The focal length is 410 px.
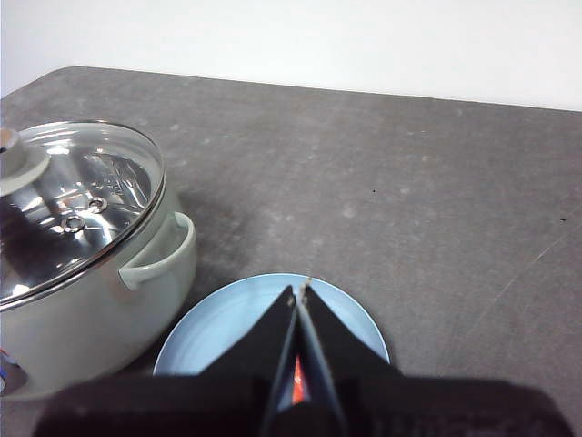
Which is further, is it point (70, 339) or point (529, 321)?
point (529, 321)

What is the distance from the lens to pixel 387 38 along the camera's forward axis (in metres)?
0.697

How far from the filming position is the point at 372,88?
76.1 centimetres

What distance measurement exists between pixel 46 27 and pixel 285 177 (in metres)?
0.728

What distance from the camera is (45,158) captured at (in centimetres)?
33.7

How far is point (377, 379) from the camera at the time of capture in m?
0.058

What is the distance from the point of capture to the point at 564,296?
407 mm

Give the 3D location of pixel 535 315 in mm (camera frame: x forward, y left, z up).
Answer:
(394, -226, -94)

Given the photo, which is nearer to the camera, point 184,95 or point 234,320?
point 234,320

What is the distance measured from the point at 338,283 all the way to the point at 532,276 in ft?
0.657

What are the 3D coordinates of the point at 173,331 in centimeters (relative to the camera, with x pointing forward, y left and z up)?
(37.6, 11.4, -10.5)

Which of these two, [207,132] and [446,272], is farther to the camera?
[207,132]

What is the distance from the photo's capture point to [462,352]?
0.371m

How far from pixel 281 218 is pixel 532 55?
0.477 meters

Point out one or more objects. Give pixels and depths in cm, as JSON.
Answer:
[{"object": "steamer", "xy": [100, 300], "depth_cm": 30.8}, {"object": "plate", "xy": [227, 323], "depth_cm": 40.4}, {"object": "lid", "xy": [77, 205], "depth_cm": 45.2}]

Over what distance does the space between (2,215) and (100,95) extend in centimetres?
49.2

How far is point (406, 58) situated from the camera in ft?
2.319

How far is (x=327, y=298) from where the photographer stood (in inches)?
15.93
